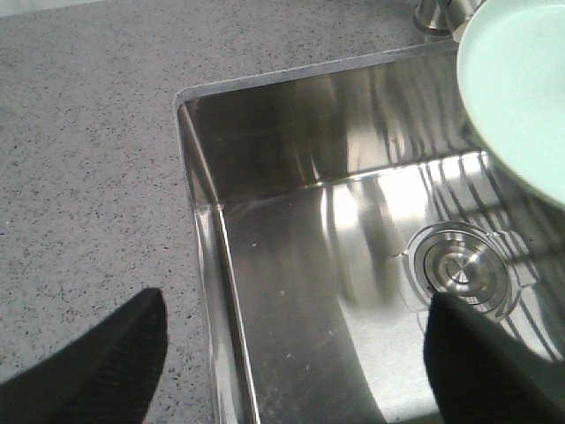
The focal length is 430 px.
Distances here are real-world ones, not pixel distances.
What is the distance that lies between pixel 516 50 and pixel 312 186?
12.74 inches

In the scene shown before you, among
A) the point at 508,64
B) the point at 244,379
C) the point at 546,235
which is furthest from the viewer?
the point at 546,235

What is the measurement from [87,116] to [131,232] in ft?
0.455

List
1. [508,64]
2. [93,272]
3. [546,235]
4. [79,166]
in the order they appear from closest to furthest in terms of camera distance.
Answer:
1. [508,64]
2. [93,272]
3. [79,166]
4. [546,235]

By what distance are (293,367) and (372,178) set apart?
27.0cm

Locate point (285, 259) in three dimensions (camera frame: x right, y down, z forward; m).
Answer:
(0.018, 0.080, 0.544)

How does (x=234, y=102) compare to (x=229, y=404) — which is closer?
(x=229, y=404)

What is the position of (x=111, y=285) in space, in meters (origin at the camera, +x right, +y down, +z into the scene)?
(-0.117, 0.066, 0.323)

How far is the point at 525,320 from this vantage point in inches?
19.75

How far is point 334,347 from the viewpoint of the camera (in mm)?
488

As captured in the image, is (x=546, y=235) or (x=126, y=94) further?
(x=546, y=235)

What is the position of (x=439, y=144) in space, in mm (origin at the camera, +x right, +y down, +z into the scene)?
(228, -70, 595)

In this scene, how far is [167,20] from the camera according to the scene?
1.597 feet

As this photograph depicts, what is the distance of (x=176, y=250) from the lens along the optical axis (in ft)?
1.111

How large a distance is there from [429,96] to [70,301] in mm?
430

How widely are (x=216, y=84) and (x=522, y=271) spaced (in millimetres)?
423

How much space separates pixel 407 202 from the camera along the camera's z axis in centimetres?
58.5

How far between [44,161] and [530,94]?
0.383m

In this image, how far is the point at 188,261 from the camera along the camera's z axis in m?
0.334

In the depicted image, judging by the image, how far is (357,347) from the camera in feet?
1.599

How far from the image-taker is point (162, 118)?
1.344ft

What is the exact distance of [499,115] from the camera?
27.4cm

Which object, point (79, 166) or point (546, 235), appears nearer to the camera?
point (79, 166)
